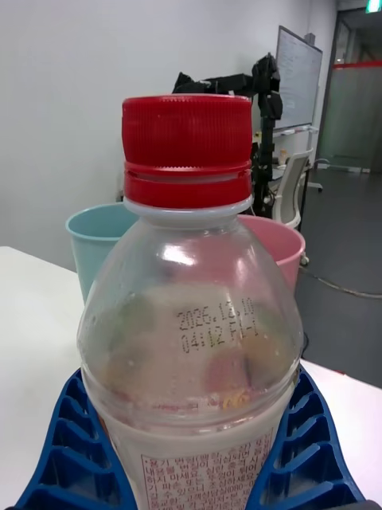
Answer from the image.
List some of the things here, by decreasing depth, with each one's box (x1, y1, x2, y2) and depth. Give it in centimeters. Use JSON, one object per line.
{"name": "whiteboard", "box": [275, 26, 322, 129], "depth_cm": 340.5}
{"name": "white office chair", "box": [272, 149, 313, 229], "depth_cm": 228.8}
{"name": "light blue plastic cup", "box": [66, 202, 138, 301], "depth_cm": 50.6}
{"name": "pink plastic cup", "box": [239, 215, 306, 292], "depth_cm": 40.2}

